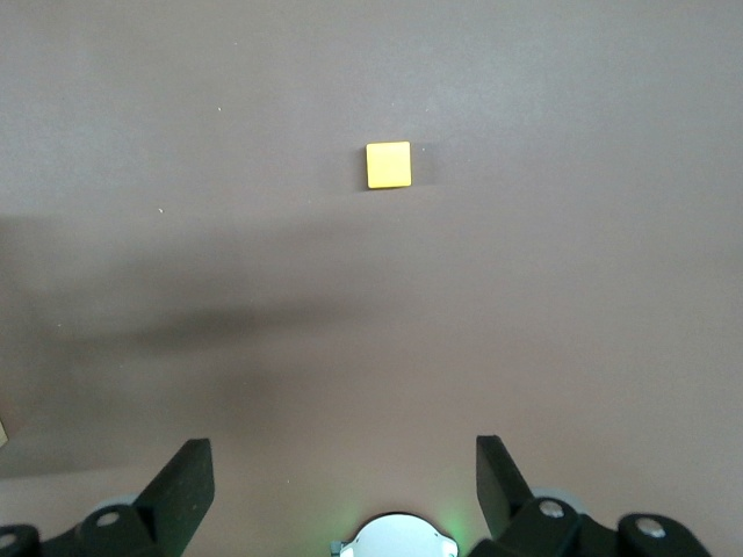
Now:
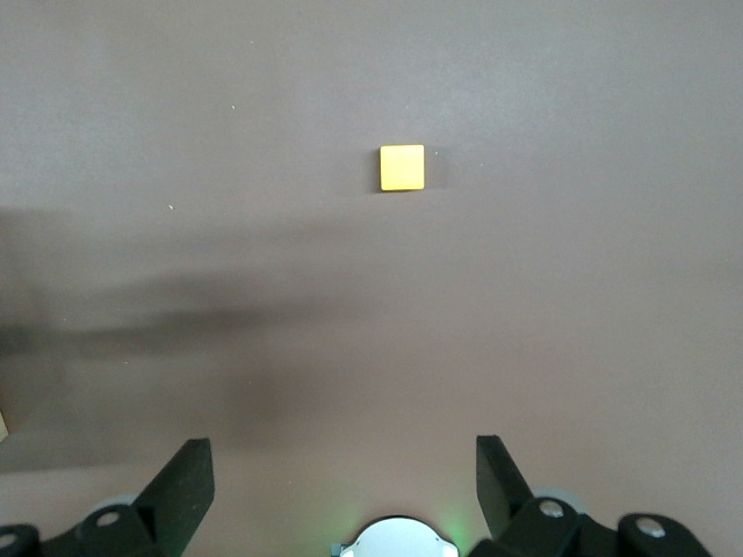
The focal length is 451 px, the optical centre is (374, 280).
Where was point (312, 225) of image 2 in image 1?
[302, 225]
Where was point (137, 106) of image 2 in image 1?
[124, 110]
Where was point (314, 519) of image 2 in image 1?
[313, 517]
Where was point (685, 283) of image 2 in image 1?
[677, 273]
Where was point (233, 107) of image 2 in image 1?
[219, 109]
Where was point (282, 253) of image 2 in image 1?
[273, 253]
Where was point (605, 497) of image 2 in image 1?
[603, 489]
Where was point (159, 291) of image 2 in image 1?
[152, 295]
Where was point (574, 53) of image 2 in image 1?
[558, 46]
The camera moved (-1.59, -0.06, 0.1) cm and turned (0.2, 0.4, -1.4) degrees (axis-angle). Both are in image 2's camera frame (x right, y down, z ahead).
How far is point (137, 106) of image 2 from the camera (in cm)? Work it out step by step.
In image 1: (124, 110)
Lens distortion: small
With the camera's turn undone = (124, 110) rotated by (-0.2, -0.4, 1.4) degrees = (124, 105)
Shift in x = 124 − 137 = -13 px
Pixels from centre = 124 − 374 = -250 px
Depth = (focal length × move right − pixels from centre × move ahead) / shift = (451 × (-1.59) − (-250) × 0.1) / (-13) = (-717.09 − (-25)) / (-13) = -692.09 / (-13) = 53.2 cm
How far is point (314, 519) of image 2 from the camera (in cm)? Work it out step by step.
In image 1: (313, 517)
Lens distortion: small
With the camera's turn undone = (313, 517) rotated by (-0.2, -0.4, 1.4) degrees = (304, 518)
Shift in x = 304 − 314 = -10 px
Pixels from centre = 304 − 374 = -70 px
Depth = (focal length × move right − pixels from centre × move ahead) / shift = (451 × (-1.59) − (-70) × 0.1) / (-10) = (-717.09 − (-7)) / (-10) = -710.09 / (-10) = 71.0 cm
